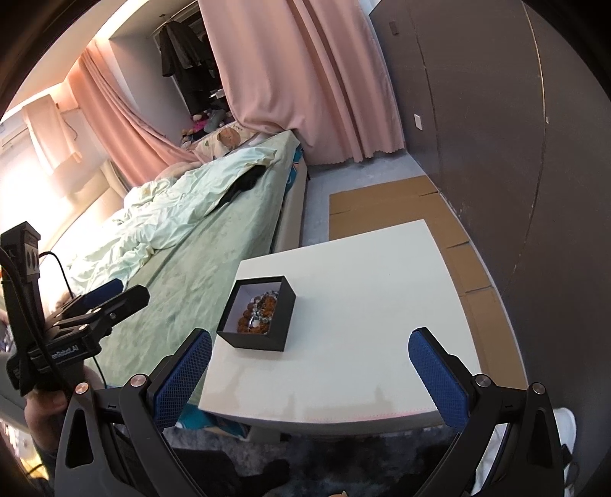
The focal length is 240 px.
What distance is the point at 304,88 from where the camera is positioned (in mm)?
1304

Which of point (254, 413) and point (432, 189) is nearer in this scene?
point (254, 413)

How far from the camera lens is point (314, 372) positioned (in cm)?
32.5

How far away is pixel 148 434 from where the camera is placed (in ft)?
0.134

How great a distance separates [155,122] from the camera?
1.618 meters

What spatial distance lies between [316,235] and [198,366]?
124.4 centimetres

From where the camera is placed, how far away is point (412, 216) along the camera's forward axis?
1.145m

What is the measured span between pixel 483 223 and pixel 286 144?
46.10 inches

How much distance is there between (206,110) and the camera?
2.128 m

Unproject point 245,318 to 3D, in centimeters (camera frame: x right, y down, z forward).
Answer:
(-11.9, 10.3, 42.8)

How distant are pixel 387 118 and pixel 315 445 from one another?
75.59 inches

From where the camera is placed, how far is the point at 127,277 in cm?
82.3

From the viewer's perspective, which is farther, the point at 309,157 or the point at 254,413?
the point at 309,157

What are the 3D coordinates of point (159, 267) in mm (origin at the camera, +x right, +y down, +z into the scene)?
(-547, 14, 741)

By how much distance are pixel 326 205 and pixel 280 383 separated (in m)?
1.297

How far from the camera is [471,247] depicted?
869 mm
